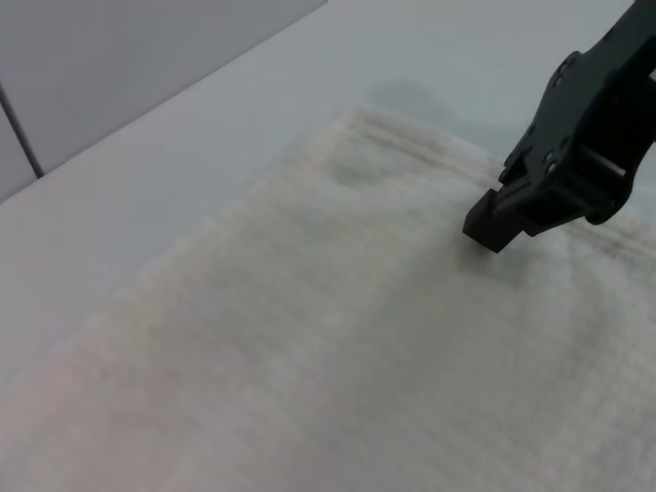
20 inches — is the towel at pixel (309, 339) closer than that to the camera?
Yes
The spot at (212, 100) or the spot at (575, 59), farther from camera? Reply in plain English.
Measured from the camera, the farther of the spot at (212, 100) and the spot at (575, 59) is the spot at (212, 100).
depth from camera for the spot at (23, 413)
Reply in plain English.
The distance between the lens and the spot at (23, 413) is 9.7 inches.
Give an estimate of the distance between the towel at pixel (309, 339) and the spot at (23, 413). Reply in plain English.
As the crow flies, the towel at pixel (309, 339) to the spot at (23, 413) is 4.6 inches.
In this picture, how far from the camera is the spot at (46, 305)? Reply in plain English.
From the viewpoint of this photo, the spot at (46, 305) is 11.2 inches away.
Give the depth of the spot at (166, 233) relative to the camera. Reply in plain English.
From the look of it, the spot at (166, 233) is 12.3 inches from the camera.
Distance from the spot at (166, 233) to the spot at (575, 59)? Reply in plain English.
Measured in 3D, the distance from the spot at (575, 59) to the spot at (166, 233) is 7.8 inches.
